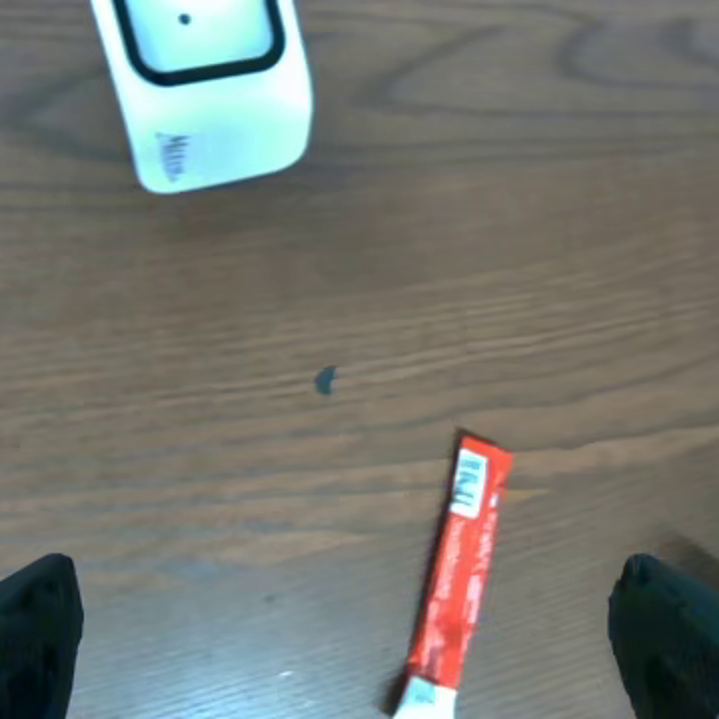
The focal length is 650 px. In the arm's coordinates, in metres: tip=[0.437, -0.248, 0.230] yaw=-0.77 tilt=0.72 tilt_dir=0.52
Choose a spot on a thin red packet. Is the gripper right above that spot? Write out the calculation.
Thin red packet: pixel (484, 462)
Where the gripper would land: (230, 533)
Offset right in the picture ≈ 0.131 m
Offset up in the picture ≈ 0.037 m
Picture right, in the arm's axes = (cos(yaw), sin(yaw)) = (cos(-0.77), sin(-0.77)) = (0.718, -0.696)
Picture up, in the arm's axes = (-sin(yaw), cos(yaw)) = (0.696, 0.718)
Move = offset right × picture right + offset up × picture up = 0.131 × (0.718, -0.696) + 0.037 × (0.696, 0.718) = (0.120, -0.065) m
Goal = tip + move = (0.437, -0.248) + (0.120, -0.065) = (0.557, -0.313) m
Distance to move = √(0.120² + (-0.065)²) = 0.136 m
Lined up (within 0.02 m)? 0.136 ≥ 0.02, so no
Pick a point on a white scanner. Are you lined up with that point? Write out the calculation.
White scanner: pixel (208, 66)
Where the gripper would land: (230, 533)
Offset right in the picture ≈ -0.024 m
Offset up in the picture ≈ 0.205 m
Picture right, in the arm's axes = (cos(yaw), sin(yaw)) = (cos(-0.77), sin(-0.77)) = (0.718, -0.696)
Picture up, in the arm's axes = (-sin(yaw), cos(yaw)) = (0.696, 0.718)
Move = offset right × picture right + offset up × picture up = -0.024 × (0.718, -0.696) + 0.205 × (0.696, 0.718) = (0.125, 0.164) m
Goal = tip + move = (0.437, -0.248) + (0.125, 0.164) = (0.562, -0.084) m
Distance to move = √(0.125² + 0.164²) = 0.206 m
Lined up (within 0.02 m)? 0.206 ≥ 0.02, so no
